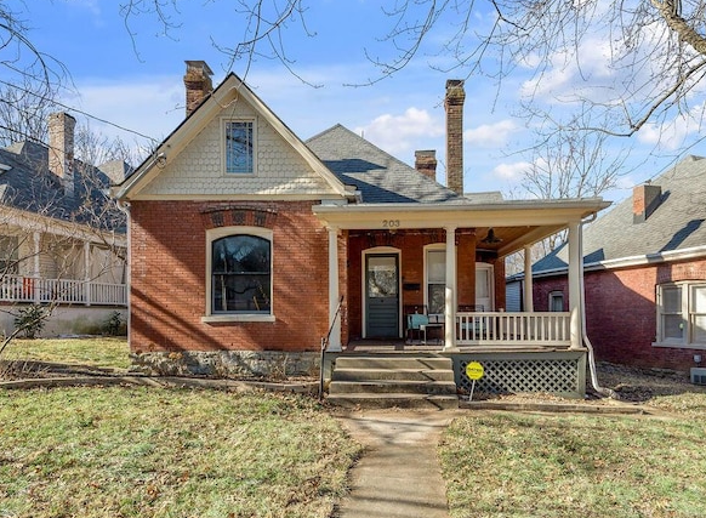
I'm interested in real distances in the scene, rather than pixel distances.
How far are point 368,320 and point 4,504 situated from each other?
946cm

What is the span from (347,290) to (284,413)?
5.22 metres

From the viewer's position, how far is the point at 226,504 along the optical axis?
16.3 ft

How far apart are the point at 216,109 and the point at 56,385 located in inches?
241

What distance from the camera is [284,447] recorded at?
6659 millimetres

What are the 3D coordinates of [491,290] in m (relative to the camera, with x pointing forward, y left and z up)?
(15.30, -3.93, -0.89)

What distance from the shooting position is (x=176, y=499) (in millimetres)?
5078

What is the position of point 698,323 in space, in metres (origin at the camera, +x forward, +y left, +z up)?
(13.49, -8.64, -1.61)

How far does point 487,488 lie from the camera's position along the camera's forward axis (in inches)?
216

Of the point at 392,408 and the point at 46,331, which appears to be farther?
the point at 46,331

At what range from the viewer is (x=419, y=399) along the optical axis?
9315 millimetres

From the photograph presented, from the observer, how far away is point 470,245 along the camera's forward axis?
528 inches

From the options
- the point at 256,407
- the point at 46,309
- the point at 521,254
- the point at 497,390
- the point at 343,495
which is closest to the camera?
the point at 343,495

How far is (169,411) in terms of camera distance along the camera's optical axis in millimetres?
8217

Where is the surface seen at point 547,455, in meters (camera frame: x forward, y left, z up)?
(6.48, -2.32, -2.34)

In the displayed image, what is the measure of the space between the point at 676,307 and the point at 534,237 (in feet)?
15.2

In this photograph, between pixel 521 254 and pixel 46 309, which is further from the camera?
pixel 521 254

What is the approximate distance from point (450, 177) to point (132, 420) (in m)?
10.0

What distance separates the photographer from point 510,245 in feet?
48.9

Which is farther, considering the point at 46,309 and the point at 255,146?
the point at 46,309

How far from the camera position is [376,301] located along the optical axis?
1372 centimetres

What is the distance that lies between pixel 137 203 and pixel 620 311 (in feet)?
45.2

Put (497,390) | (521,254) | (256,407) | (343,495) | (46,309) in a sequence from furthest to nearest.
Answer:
1. (521,254)
2. (46,309)
3. (497,390)
4. (256,407)
5. (343,495)
